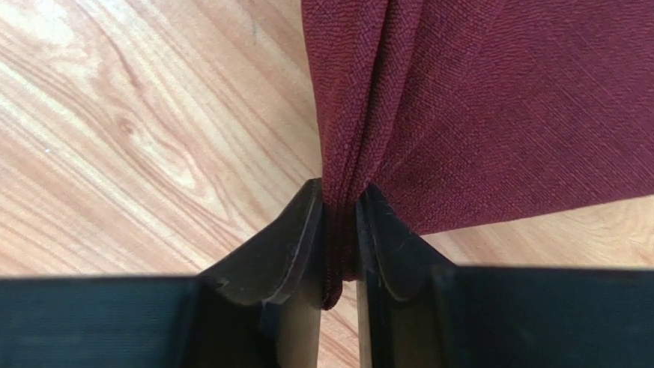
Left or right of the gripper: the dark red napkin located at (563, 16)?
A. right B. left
A. right
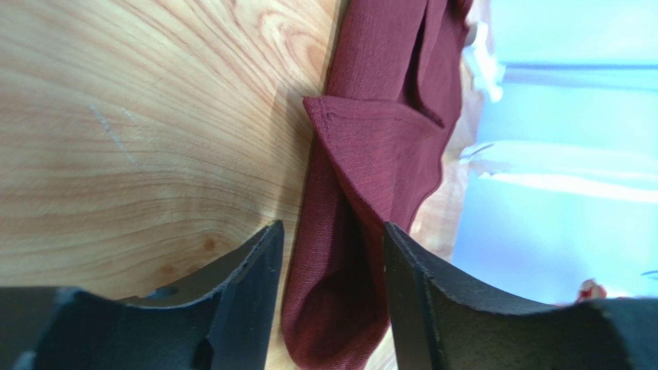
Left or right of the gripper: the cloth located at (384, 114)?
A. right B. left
A. right
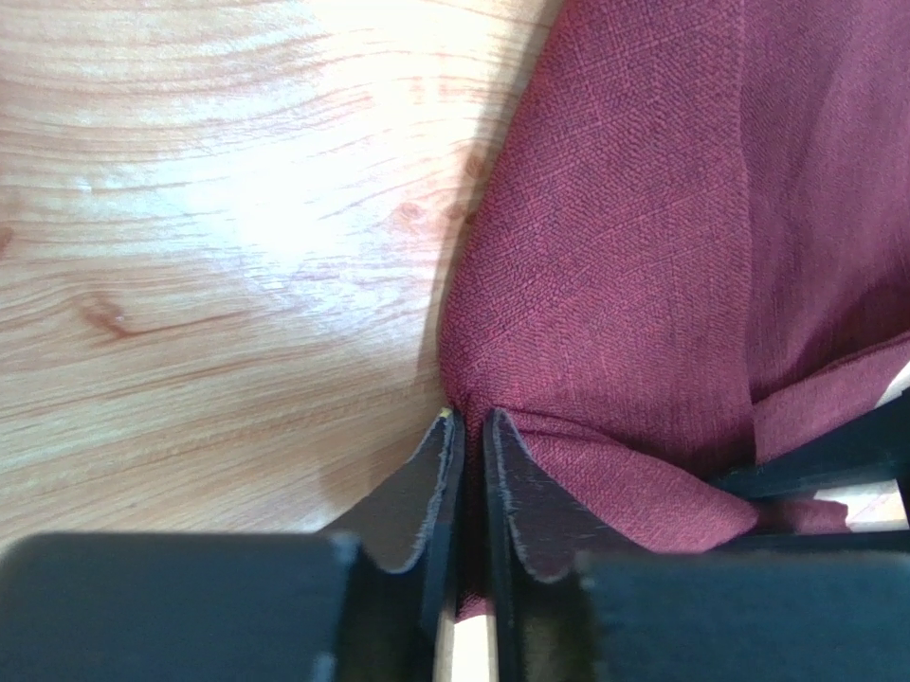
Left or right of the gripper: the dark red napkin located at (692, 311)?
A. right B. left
A. right
